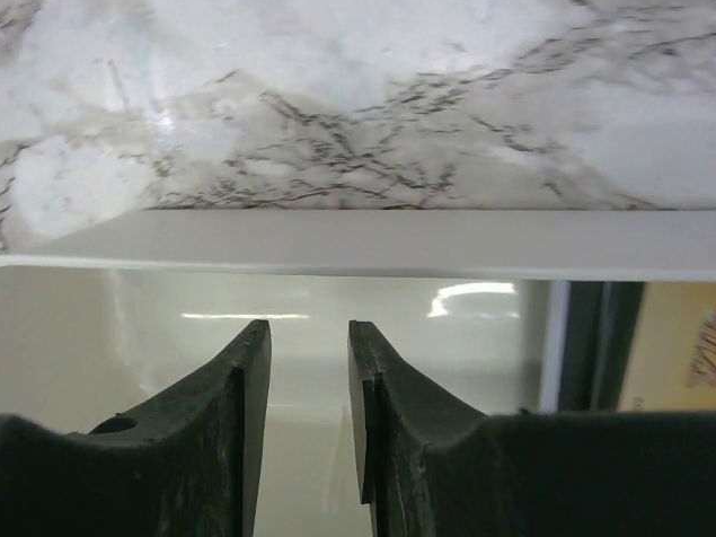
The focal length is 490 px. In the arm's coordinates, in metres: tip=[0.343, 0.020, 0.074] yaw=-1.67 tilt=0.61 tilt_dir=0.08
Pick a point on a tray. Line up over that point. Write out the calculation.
Tray: at (415, 244)
Going straight down, the gripper lands at: (332, 275)
Offset right in the picture ~ 0.031 m
Offset up in the picture ~ 0.025 m
Picture right, in the arm's axes = (cos(yaw), sin(yaw)) = (cos(-1.67), sin(-1.67)) = (-0.099, -0.995)
Picture up, in the arm's axes = (-sin(yaw), cos(yaw)) = (0.995, -0.099)
Move = offset right * picture right + offset up * picture up = 0.031 * (-0.099, -0.995) + 0.025 * (0.995, -0.099) = (0.022, -0.033) m
New position = tip + move = (0.343, 0.020) + (0.022, -0.033) = (0.365, -0.013) m
Length of the move = sqrt(0.022**2 + (-0.033)**2) = 0.040 m
Lined up to begin with (within 0.02 m)? 0.040 >= 0.02, so no
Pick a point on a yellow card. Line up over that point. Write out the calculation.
Yellow card: at (708, 351)
Going straight down, the gripper lands at: (332, 275)
Offset right in the picture ~ 0.133 m
Offset up in the picture ~ -0.014 m
Picture right, in the arm's axes = (cos(yaw), sin(yaw)) = (cos(-1.67), sin(-1.67)) = (-0.099, -0.995)
Picture up, in the arm's axes = (-sin(yaw), cos(yaw)) = (0.995, -0.099)
Move = offset right * picture right + offset up * picture up = 0.133 * (-0.099, -0.995) + (-0.014) * (0.995, -0.099) = (-0.027, -0.131) m
New position = tip + move = (0.343, 0.020) + (-0.027, -0.131) = (0.316, -0.111) m
Length of the move = sqrt((-0.027)**2 + (-0.131)**2) = 0.134 m
Lined up to begin with (within 0.02 m)? 0.134 >= 0.02, so no
